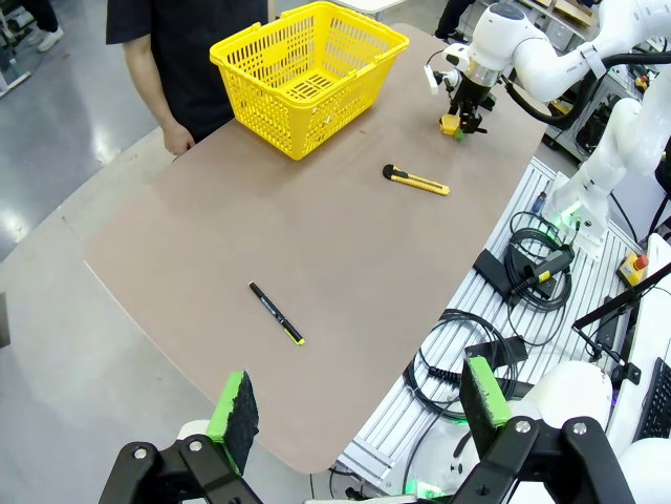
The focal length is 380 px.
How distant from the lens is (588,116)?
186.7 centimetres

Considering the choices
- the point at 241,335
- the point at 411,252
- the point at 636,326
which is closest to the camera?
the point at 241,335

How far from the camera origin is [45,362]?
1281 mm

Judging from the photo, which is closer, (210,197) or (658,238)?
(210,197)

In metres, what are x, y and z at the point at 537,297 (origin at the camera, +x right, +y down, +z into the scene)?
(0.497, 0.103, 0.831)

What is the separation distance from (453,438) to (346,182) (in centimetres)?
53.2

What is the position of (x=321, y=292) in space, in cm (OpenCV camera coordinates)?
(-2.0, 6.2, 63.5)

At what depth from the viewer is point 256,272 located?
25.14 inches

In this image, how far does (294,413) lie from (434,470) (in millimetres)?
296

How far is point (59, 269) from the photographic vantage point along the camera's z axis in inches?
58.50

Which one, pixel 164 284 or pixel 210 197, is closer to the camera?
pixel 164 284

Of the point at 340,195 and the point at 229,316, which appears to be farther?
the point at 340,195

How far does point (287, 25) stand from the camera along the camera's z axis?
0.73m

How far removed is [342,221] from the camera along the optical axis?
0.71 meters

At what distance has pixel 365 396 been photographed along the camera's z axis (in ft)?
1.85

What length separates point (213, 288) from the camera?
0.61 meters

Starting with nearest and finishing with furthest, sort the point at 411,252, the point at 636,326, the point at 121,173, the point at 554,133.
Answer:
the point at 411,252 → the point at 636,326 → the point at 121,173 → the point at 554,133

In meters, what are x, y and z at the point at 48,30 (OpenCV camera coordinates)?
(-2.466, -1.939, 2.181)

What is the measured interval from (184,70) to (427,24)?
2.90m

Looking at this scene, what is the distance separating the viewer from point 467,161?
2.706 ft

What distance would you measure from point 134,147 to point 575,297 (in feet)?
7.04

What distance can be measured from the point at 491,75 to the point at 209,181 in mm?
601

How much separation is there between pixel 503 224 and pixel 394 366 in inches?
22.07
